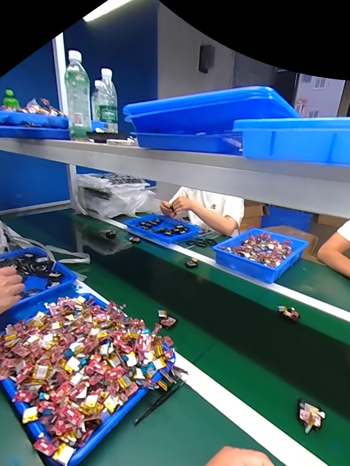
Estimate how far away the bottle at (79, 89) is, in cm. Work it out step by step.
Edges: (76, 50), (79, 140)
Real size parallel to the image plane ≈ 24.8 cm
Apparent size = √((79 - 76)² + (140 - 50)²) = 90 px
Focal length ≈ 250 px
Distance from the camera = focal length · real size / apparent size = 250 · 24.8 / 90 = 68.9 cm
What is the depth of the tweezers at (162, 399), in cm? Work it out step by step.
Edges: (134, 425), (182, 380)
Real size parallel to the image plane ≈ 11.8 cm
Apparent size = √((182 - 134)² + (425 - 380)²) = 66 px
Distance from the camera = focal length · real size / apparent size = 250 · 11.8 / 66 = 44.7 cm
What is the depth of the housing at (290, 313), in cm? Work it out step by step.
Edges: (277, 306), (300, 317)
Real size parallel to the image plane ≈ 6.7 cm
Apparent size = √((300 - 277)² + (317 - 306)²) = 25 px
Distance from the camera = focal length · real size / apparent size = 250 · 6.7 / 25 = 67.0 cm
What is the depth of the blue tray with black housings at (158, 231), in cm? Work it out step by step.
Edges: (126, 220), (190, 239)
Real size parallel to the image plane ≈ 33.7 cm
Apparent size = √((190 - 126)² + (239 - 220)²) = 67 px
Distance from the camera = focal length · real size / apparent size = 250 · 33.7 / 67 = 125.7 cm
